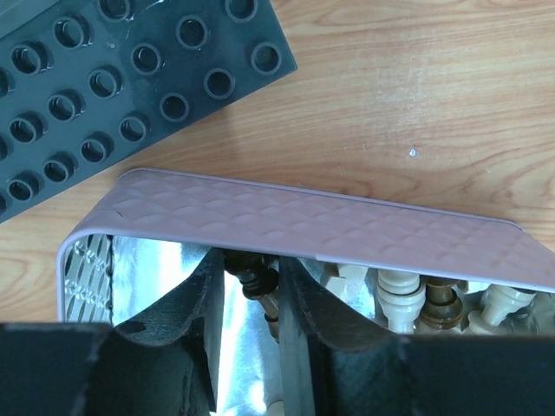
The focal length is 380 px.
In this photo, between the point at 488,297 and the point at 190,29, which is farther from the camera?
the point at 488,297

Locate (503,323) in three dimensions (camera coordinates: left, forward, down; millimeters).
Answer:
(-95, 162, 49)

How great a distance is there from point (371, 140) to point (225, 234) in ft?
0.227

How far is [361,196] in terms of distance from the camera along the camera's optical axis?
0.150 meters

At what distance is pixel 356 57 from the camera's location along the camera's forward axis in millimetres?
126

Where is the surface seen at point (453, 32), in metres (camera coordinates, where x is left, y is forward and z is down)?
(-0.057, 0.124, -0.057)

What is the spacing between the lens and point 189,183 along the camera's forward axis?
0.431 feet

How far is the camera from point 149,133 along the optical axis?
0.406 feet

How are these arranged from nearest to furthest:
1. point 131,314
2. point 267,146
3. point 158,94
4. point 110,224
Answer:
point 110,224 → point 158,94 → point 267,146 → point 131,314

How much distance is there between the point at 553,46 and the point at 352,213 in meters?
0.086

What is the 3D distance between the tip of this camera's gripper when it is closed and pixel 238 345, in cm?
5.7

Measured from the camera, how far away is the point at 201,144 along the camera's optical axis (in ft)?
0.448

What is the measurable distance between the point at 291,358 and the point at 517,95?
0.118m

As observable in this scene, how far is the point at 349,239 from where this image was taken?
0.372 ft

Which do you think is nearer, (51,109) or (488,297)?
(51,109)

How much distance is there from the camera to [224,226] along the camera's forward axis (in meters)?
0.107

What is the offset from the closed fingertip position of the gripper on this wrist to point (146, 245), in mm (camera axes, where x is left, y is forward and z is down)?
(45, 5, -3)

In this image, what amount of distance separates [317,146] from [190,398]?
99mm

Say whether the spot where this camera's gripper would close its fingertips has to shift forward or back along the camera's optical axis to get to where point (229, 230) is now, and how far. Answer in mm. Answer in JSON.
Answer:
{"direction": "back", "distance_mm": 44}

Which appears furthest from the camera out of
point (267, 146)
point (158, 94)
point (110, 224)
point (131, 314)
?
point (131, 314)

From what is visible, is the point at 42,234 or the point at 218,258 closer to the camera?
the point at 218,258

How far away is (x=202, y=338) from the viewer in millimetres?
76

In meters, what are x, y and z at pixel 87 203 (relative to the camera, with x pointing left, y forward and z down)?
(0.076, 0.145, -0.002)

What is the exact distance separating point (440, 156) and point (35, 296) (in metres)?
0.184

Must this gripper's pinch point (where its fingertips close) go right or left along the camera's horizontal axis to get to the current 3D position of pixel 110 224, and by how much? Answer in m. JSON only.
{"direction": "left", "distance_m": 0.034}

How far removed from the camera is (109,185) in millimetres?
141

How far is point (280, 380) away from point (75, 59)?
0.167m
